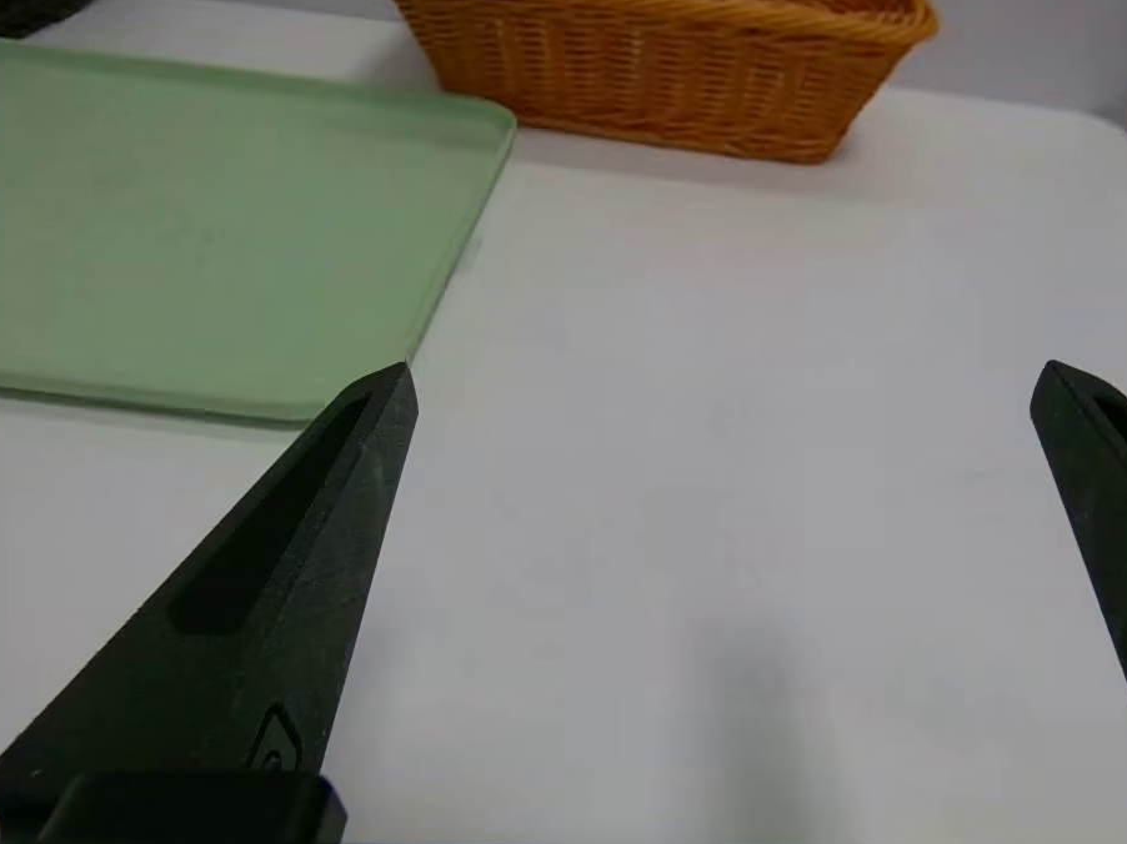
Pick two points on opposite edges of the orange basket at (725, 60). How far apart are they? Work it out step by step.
Real size ≈ 23.8 cm
Opposite edges: (432, 65), (895, 65)
Apparent size = 895 - 432 = 463 px
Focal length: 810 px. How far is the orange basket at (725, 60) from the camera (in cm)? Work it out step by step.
Depth = focal length * real size / apparent size = 810 * 23.8 / 463 = 41.6 cm
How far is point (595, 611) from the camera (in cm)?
22.1
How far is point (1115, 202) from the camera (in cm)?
46.2
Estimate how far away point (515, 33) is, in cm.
40.2
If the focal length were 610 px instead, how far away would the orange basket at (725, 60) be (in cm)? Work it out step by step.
Depth = focal length * real size / apparent size = 610 * 23.8 / 463 = 31.4 cm
